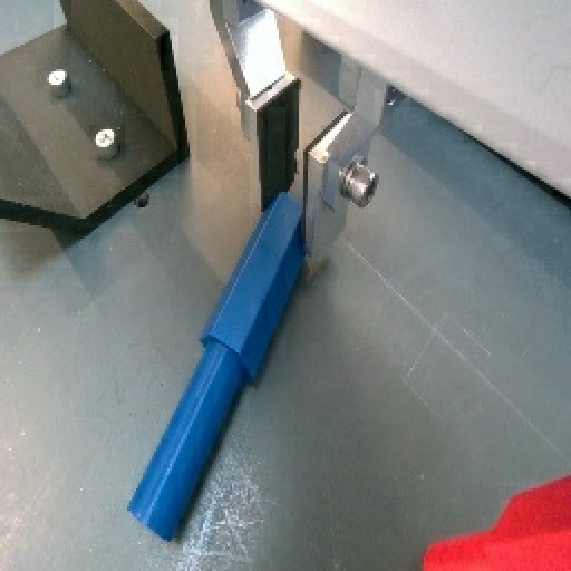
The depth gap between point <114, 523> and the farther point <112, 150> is 5.6 cm.
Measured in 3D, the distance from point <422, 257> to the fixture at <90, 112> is 17.5 cm.
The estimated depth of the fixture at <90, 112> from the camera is 18.1 cm.
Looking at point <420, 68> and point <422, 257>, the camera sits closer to point <420, 68>.
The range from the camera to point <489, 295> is 14.8 cm.
